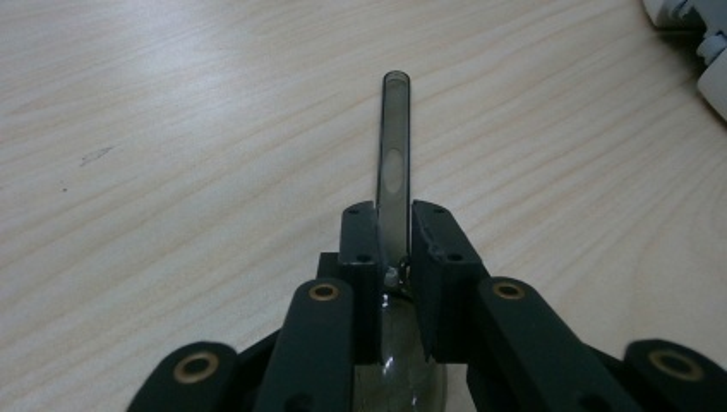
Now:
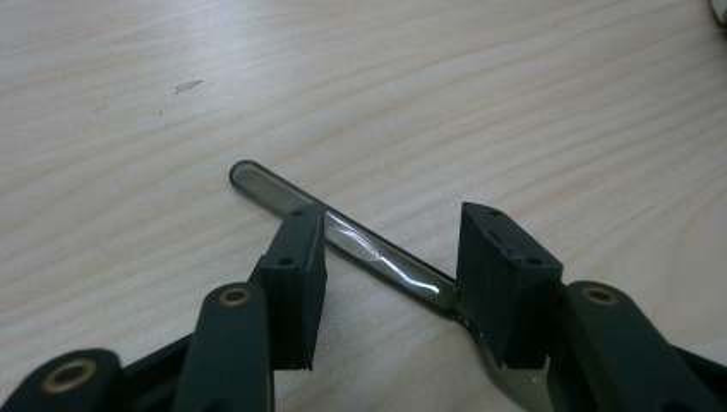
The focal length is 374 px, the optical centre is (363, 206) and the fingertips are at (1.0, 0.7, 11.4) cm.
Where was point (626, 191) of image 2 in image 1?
[578, 220]
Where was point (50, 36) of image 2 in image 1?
out of view
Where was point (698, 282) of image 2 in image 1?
[662, 315]
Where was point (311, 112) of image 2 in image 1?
[232, 171]
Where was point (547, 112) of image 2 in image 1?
[488, 141]
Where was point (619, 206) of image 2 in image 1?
[572, 239]
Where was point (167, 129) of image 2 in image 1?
[71, 208]
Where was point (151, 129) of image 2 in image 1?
[53, 210]
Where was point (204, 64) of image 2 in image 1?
[115, 127]
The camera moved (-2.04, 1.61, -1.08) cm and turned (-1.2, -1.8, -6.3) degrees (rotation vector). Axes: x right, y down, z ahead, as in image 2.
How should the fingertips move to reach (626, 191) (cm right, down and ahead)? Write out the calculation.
Same point in image 1: (578, 220)
Lens distortion: small
Without the rotation = (578, 220) rotated by (1.2, 1.8, 6.3) degrees = (591, 237)
Parallax in y = 237 - 191 = 46 px
Pixels from centre = 237 - 206 = 31 px
Depth = (focal length · move down - pixels from centre · move ahead) / parallax = (374 · 1.61 - 31 · (-1.08)) / 46 = (602.14 - (-33.48)) / 46 = 635.62 / 46 = 13.8 cm
Right of the camera = (x - centre x) · depth / focal length = (626 - 363) · 13.8 / 374 = 9.7 cm
Down from the camera = (y - centre y) · depth / focal length = (191 - 206) · 13.8 / 374 = -0.6 cm
Offset = (right, down, depth) - fingertips = (9.7, -0.6, 13.8) - (1.0, 0.7, 11.4) = (8.7, -1.3, 2.4) cm
Is that point where the fingertips would close? no
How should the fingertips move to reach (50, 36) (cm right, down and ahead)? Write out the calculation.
Same point in image 1: out of view, so can't triangulate
Estimated depth ≈ 15.6 cm
Right of the camera = (x - centre x) · depth / focal length = (50 - 363) · 15.6 / 374 = -13.1 cm
Down from the camera = (y - centre y) · depth / focal length = (36 - 206) · 15.6 / 374 = -7.1 cm
Offset = (right, down, depth) - fingertips = (-13.1, -7.1, 15.6) - (1.0, 0.7, 11.4) = (-14.1, -7.8, 4.2) cm
Is that point where the fingertips would close? no
